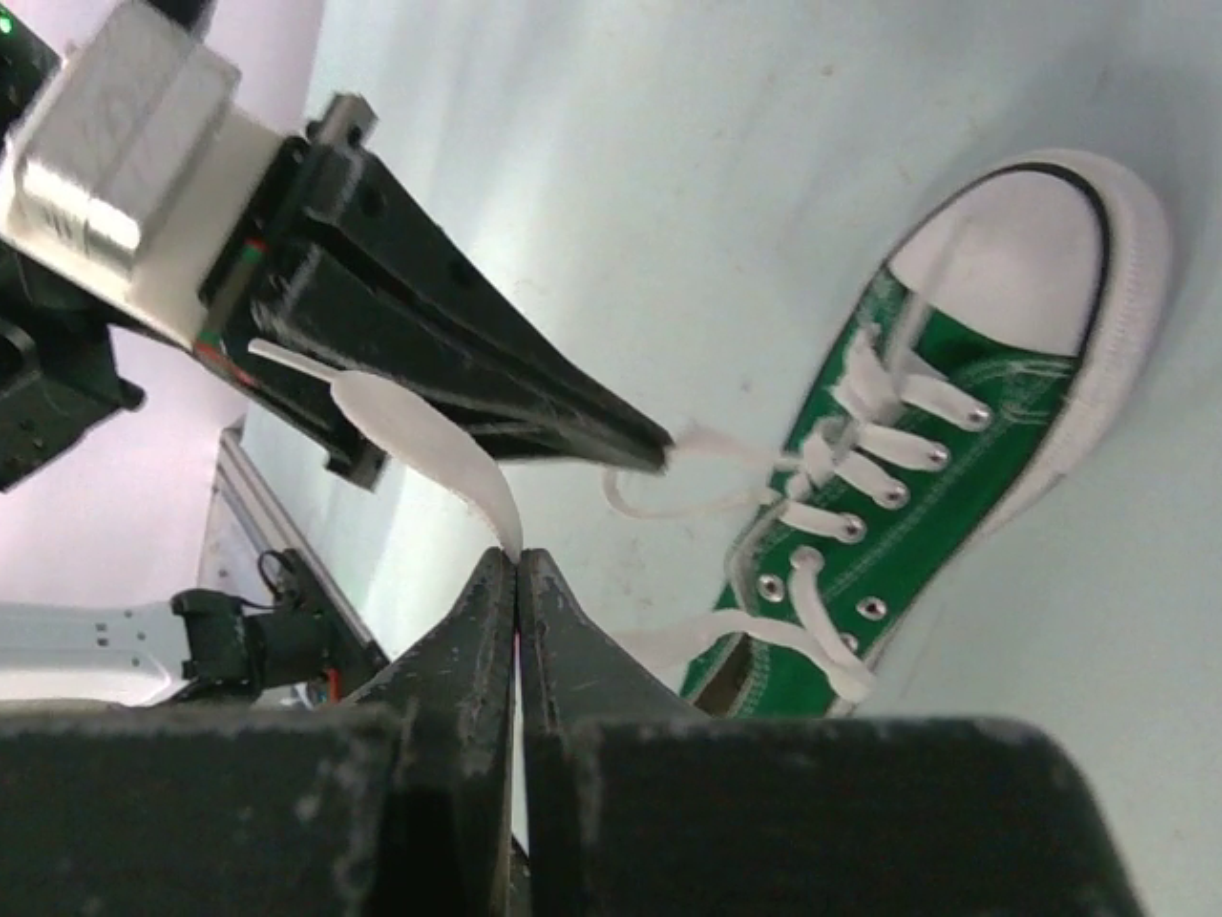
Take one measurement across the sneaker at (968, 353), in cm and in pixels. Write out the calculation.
Actual size ≈ 21.3 cm
Endpoints: (693, 656), (1133, 174)
Size in pixels = √((1133 − 693)² + (656 − 174)²) = 653 px
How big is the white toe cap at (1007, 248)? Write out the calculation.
Actual size ≈ 5.7 cm
Endpoints: (935, 213), (1094, 292)
Size in pixels = √((1094 − 935)² + (292 − 213)²) = 178 px
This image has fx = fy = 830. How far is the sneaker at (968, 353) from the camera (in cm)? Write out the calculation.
Depth = focal length × actual size ÷ size in pixels = 830 × 21.3 ÷ 653 = 27.1 cm
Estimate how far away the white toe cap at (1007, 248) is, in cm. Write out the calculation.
Depth = focal length × actual size ÷ size in pixels = 830 × 5.7 ÷ 178 = 26.6 cm
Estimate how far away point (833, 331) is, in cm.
34.1
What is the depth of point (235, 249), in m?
0.200
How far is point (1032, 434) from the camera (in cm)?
25.3
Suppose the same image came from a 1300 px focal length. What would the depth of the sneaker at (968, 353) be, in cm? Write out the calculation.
Depth = focal length × actual size ÷ size in pixels = 1300 × 21.3 ÷ 653 = 42.4 cm
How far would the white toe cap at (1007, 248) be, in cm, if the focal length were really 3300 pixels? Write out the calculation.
Depth = focal length × actual size ÷ size in pixels = 3300 × 5.7 ÷ 178 = 105.7 cm
